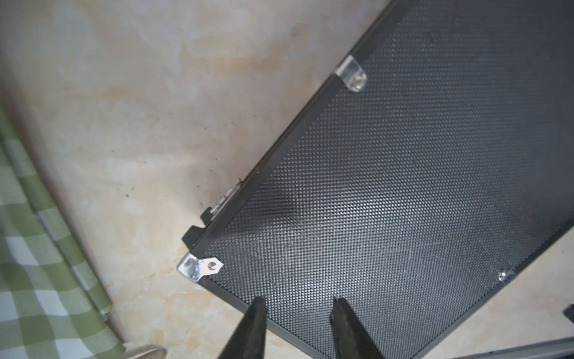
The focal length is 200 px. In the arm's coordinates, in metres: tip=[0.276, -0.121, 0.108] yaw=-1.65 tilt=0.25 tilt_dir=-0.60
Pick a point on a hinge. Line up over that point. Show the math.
Hinge: pixel (349, 71)
Where the gripper would land: (283, 254)
Gap right in the picture ≈ 0.034 m
Gap up in the picture ≈ 0.099 m
Picture right, in the arm's axes = (cos(yaw), sin(yaw)) = (cos(-1.65), sin(-1.65)) = (-0.079, -0.997)
Picture up, in the arm's axes = (-sin(yaw), cos(yaw)) = (0.997, -0.079)
Move = gap right * picture right + gap up * picture up = 0.034 * (-0.079, -0.997) + 0.099 * (0.997, -0.079) = (0.096, -0.042) m
New position = tip + move = (0.276, -0.121) + (0.096, -0.042) = (0.372, -0.163) m
Length of the move = sqrt(0.096^2 + (-0.042)^2) = 0.105 m
Lined up before moving (within 0.02 m)? 0.105 >= 0.02, so no
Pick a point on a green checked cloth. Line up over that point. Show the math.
Green checked cloth: pixel (54, 302)
Where the gripper would land: (283, 254)
Gap right in the picture ≈ -0.185 m
Gap up in the picture ≈ -0.055 m
Picture right, in the arm's axes = (cos(yaw), sin(yaw)) = (cos(-1.65), sin(-1.65)) = (-0.079, -0.997)
Picture up, in the arm's axes = (-sin(yaw), cos(yaw)) = (0.997, -0.079)
Move = gap right * picture right + gap up * picture up = -0.185 * (-0.079, -0.997) + (-0.055) * (0.997, -0.079) = (-0.040, 0.189) m
New position = tip + move = (0.276, -0.121) + (-0.040, 0.189) = (0.236, 0.068) m
Length of the move = sqrt((-0.040)^2 + 0.189^2) = 0.193 m
Lined up before moving (within 0.02 m)? 0.193 >= 0.02, so no
